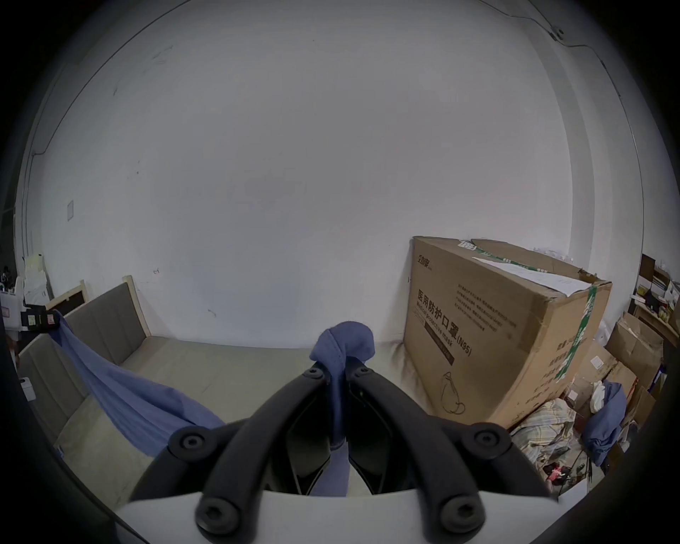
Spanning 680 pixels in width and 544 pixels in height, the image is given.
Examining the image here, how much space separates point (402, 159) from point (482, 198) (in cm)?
41.3

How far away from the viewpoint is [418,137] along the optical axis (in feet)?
2.135

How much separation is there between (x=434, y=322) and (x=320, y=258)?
483mm

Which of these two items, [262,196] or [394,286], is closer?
[262,196]

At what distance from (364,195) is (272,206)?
0.357 m

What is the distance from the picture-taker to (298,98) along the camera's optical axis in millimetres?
590

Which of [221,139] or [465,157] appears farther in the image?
[465,157]

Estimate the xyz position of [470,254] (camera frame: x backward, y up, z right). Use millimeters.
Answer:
(-520, 56, 390)

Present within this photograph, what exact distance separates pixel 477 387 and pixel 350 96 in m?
1.034

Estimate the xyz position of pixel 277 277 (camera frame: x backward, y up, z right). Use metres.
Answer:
(-0.806, -0.020, -0.261)

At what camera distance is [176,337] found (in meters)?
0.874

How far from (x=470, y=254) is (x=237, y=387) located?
91.7cm

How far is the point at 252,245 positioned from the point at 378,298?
570mm

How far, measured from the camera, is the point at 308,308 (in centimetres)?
85.2

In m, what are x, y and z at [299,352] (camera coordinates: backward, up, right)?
(-0.851, -0.360, -0.185)

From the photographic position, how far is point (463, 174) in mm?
693

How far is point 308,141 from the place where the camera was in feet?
2.147

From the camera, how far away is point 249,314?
850 mm

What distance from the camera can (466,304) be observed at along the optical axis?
436 mm

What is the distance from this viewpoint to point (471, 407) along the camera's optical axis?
35.2 centimetres

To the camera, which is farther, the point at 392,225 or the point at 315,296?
the point at 315,296
